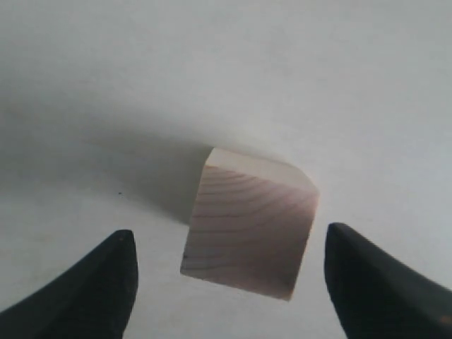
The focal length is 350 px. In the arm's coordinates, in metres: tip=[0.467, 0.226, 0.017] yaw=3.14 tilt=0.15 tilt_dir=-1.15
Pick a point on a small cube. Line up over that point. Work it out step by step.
Small cube: at (256, 204)
Going straight down, the gripper lands at: (229, 253)
Gap right in the picture: about 0.009 m
Gap up in the picture: about 0.020 m
Picture right, in the arm's axes = (cos(yaw), sin(yaw)) = (cos(3.14), sin(3.14)) = (-1.000, 0.002)
Picture up, in the arm's axes = (-sin(yaw), cos(yaw)) = (-0.002, -1.000)
Move = gap right * picture right + gap up * picture up = 0.009 * (-1.000, 0.002) + 0.020 * (-0.002, -1.000) = (-0.009, -0.020) m
Target = tip + move = (0.467, 0.226) + (-0.009, -0.020) = (0.458, 0.206) m
Distance to move = sqrt((-0.009)^2 + (-0.020)^2) = 0.022 m
Already lined up (within 0.02 m)? 0.022 >= 0.02, so no
